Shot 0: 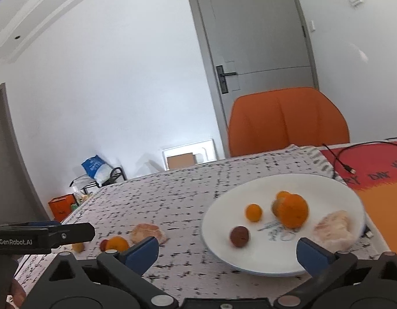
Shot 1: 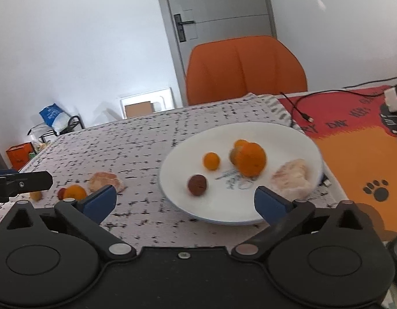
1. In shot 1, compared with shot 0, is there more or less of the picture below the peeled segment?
More.
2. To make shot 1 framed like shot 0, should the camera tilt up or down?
Up.
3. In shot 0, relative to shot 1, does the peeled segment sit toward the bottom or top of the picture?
Bottom.
